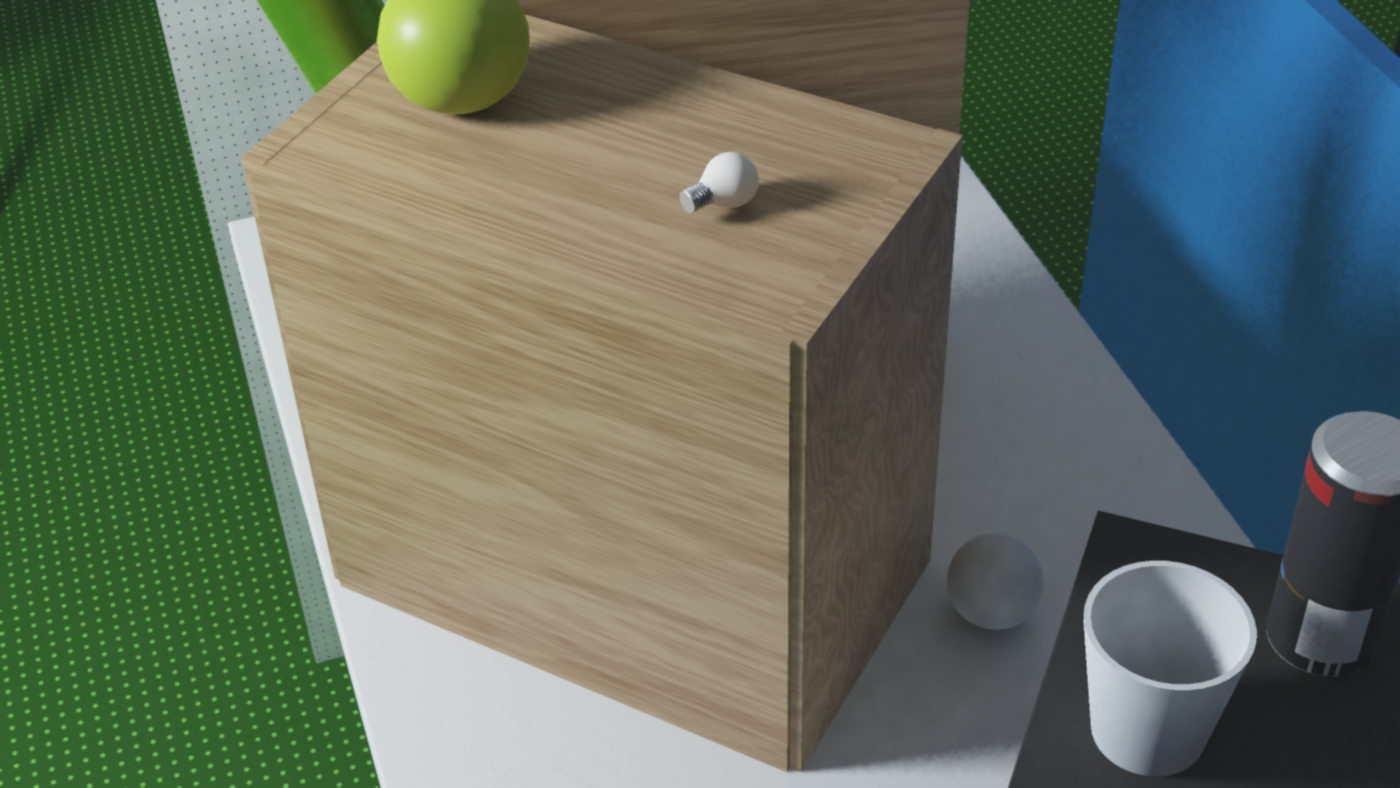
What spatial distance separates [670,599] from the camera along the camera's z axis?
3.517 feet

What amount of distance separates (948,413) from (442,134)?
446mm

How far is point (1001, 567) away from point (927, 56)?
0.313 m

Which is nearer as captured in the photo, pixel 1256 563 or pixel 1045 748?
pixel 1045 748

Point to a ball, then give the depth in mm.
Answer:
(995, 581), 1155 mm

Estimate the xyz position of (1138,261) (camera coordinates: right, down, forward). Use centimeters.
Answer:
(38.2, -11.5, 174.9)

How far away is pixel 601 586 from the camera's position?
1096mm

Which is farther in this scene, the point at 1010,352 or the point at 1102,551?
the point at 1010,352

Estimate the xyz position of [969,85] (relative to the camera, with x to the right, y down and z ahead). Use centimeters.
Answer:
(38.8, -44.4, 289.3)

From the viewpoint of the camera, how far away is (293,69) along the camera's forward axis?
166.2 cm

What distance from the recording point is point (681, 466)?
99.7cm

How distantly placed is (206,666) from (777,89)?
129.6 cm

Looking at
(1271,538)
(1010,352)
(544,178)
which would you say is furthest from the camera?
(1271,538)

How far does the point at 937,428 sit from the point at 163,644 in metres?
1.254

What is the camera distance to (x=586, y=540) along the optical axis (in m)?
1.076

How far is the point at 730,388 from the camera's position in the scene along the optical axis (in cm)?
94.3

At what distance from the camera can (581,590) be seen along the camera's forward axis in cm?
110.8

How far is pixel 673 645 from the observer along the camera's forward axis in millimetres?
1097

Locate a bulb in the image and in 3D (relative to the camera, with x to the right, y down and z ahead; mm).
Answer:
(723, 183), at (11, -101, 962)
